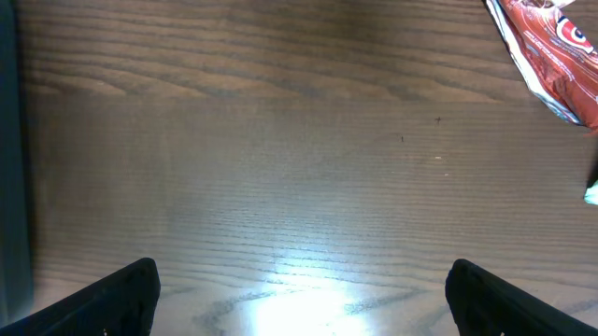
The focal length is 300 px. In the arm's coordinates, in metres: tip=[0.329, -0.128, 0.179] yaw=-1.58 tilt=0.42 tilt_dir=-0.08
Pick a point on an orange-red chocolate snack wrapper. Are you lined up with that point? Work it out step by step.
Orange-red chocolate snack wrapper: pixel (551, 49)
Going straight down, the gripper lands at: (294, 198)
Offset right in the picture ≈ 0.231 m
Offset up in the picture ≈ 0.137 m
Picture right, in the arm's axes = (cos(yaw), sin(yaw)) = (cos(-1.58), sin(-1.58)) = (-0.009, -1.000)
Picture up, in the arm's axes = (-sin(yaw), cos(yaw)) = (1.000, -0.009)
Move = offset right · picture right + offset up · picture up = 0.231 · (-0.009, -1.000) + 0.137 · (1.000, -0.009) = (0.135, -0.232) m
Target = tip + move = (0.329, -0.128) + (0.135, -0.232) = (0.464, -0.360) m
Length of the move = √(0.135² + (-0.232)²) = 0.268 m
Lined up (within 0.02 m)? 0.268 ≥ 0.02, so no
